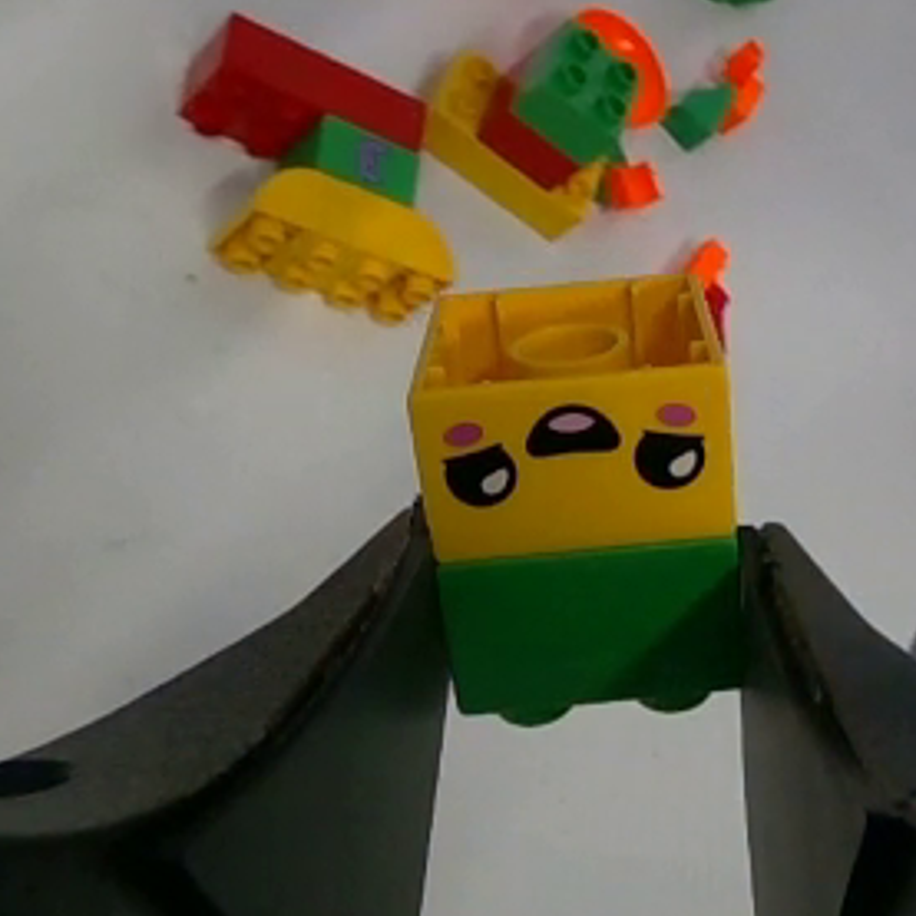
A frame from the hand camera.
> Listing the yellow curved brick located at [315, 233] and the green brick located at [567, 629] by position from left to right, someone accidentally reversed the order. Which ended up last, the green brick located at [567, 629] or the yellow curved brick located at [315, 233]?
The yellow curved brick
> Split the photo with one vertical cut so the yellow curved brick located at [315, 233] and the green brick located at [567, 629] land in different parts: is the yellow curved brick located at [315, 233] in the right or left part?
Left
